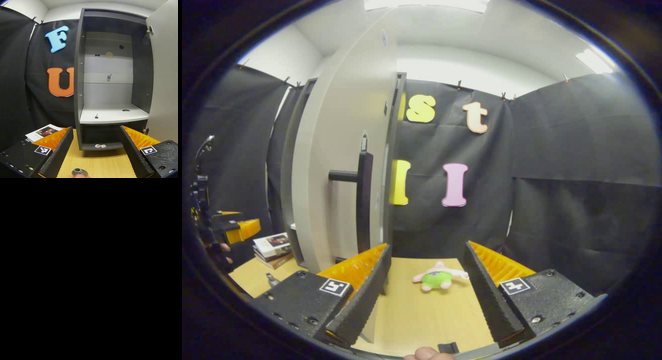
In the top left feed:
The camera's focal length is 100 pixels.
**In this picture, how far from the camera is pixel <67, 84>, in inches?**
Maybe 31.4 in.

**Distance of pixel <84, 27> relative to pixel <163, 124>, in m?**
Roughly 0.666 m.

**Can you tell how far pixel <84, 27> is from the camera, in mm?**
425 mm.

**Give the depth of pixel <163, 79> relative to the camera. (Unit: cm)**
28.8 cm.

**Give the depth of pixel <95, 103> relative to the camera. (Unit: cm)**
It's 62.1 cm away.

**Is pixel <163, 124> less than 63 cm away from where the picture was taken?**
yes

